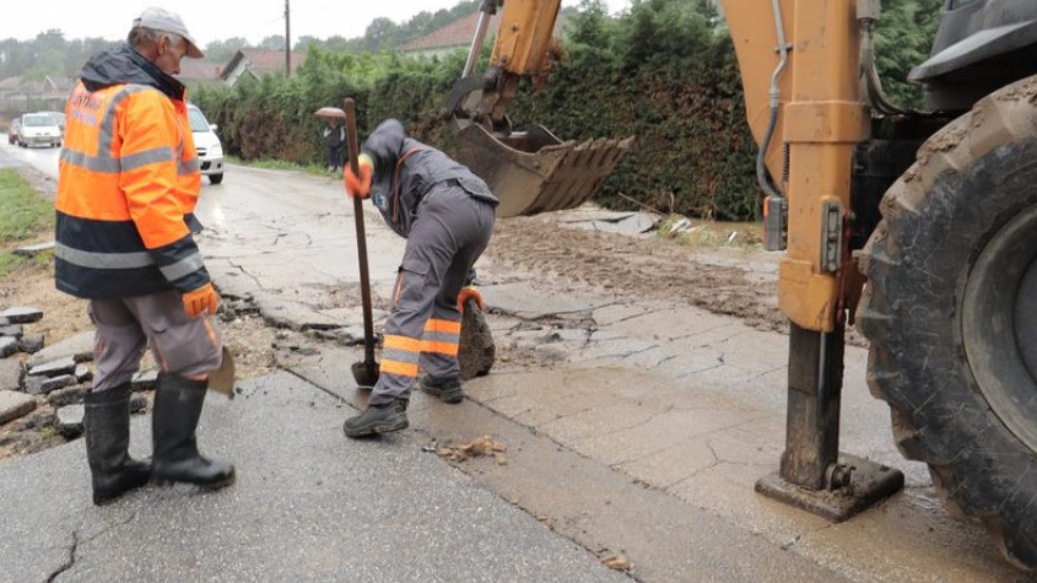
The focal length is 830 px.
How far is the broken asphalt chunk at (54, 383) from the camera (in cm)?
452.0
